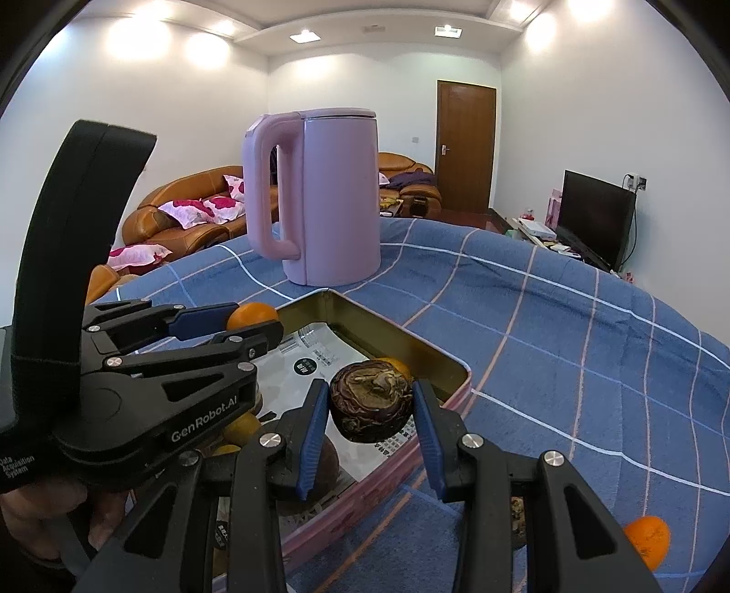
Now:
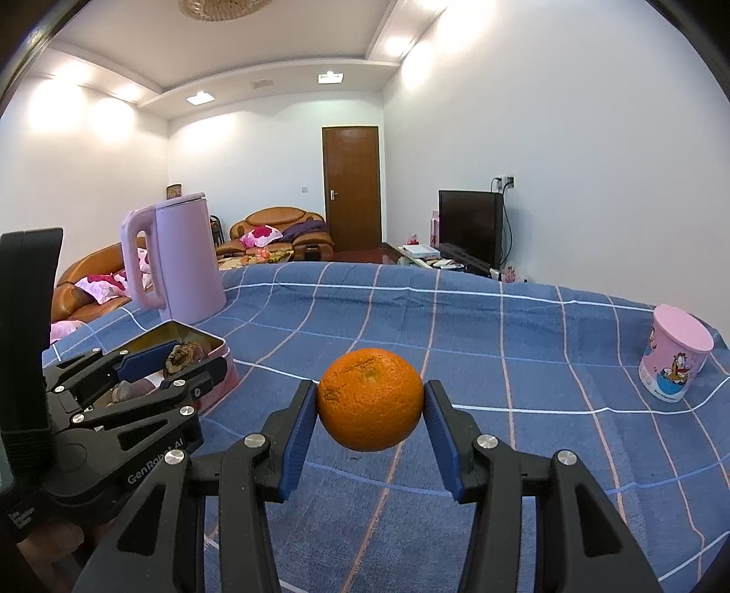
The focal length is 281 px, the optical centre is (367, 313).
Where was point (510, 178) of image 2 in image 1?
[642, 179]
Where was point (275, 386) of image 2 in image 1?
[516, 437]
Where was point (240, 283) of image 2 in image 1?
[404, 241]
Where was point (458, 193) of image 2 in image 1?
[587, 179]
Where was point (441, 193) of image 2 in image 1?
[568, 174]
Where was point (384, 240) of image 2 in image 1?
[491, 206]
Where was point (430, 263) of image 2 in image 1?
[547, 245]
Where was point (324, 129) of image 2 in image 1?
[440, 82]
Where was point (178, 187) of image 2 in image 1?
hidden
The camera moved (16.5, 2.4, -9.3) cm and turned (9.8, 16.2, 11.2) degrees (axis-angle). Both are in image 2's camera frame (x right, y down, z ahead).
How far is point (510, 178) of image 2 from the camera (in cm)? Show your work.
Same point in image 1: (642, 179)
Lens distortion: too large to triangulate
Depth by eye: about 134.3 cm
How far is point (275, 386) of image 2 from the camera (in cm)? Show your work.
Same point in image 1: (516, 437)
Lens distortion: too large to triangulate
Depth by eye: about 26.3 cm
